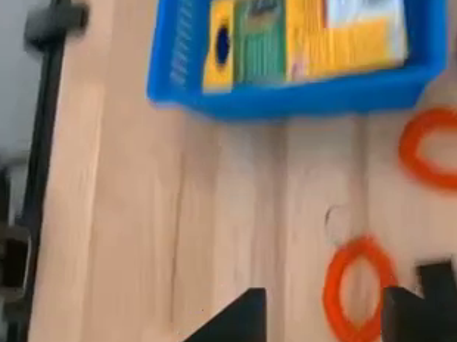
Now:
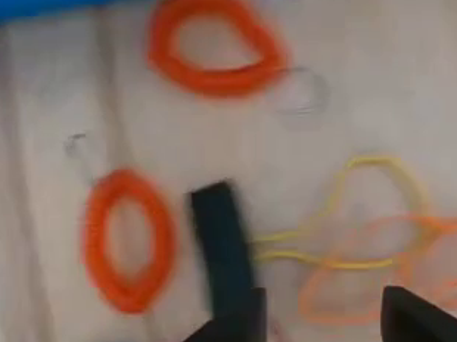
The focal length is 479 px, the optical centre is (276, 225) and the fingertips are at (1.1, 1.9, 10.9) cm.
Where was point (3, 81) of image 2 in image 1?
[279, 159]
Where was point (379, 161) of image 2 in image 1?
out of view
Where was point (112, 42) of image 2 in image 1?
[368, 141]
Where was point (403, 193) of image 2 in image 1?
out of view
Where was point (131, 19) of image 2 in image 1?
[385, 125]
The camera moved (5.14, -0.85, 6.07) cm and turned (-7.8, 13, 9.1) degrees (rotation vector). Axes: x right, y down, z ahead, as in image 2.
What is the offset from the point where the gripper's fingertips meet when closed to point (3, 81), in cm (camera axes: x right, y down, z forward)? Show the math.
In image 1: (279, 159)
Lens distortion: small
Corrected for the turn = (279, 159) rotated by (7.8, -13, -9.1) degrees = (151, 97)
Shift in x = 151 - 3 = 148 px
Pixels from centre = 151 - 276 = -125 px
Depth = (focal length * move right - pixels from centre * move ahead) / shift = (479 * 5.14 - (-125) * 6.07) / 148 = (2462.06 - (-758.75)) / 148 = 3220.81 / 148 = 21.8 cm
Right of the camera = (x - centre x) * depth / focal length = (3 - 276) * 21.8 / 479 = -12.4 cm
Down from the camera = (y - centre y) * depth / focal length = (81 - 225) * 21.8 / 479 = -6.6 cm
From the fingertips = (right, down, depth) - fingertips = (-12.4, -6.6, 21.8) - (1.1, 1.9, 10.9) = (-13.5, -8.5, 10.9) cm
If I closed now, would that point be between the fingertips? no
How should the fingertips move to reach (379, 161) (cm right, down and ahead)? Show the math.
In image 1: out of view, so can't triangulate
Depth ~ 19.2 cm
Right of the camera = (x - centre x) * depth / focal length = (379 - 276) * 19.2 / 479 = 4.1 cm
Down from the camera = (y - centre y) * depth / focal length = (161 - 225) * 19.2 / 479 = -2.6 cm
From the fingertips = (right, down, depth) - fingertips = (4.1, -2.6, 19.2) - (1.1, 1.9, 10.9) = (3.0, -4.5, 8.3) cm
If I closed now, would that point be between the fingertips? no
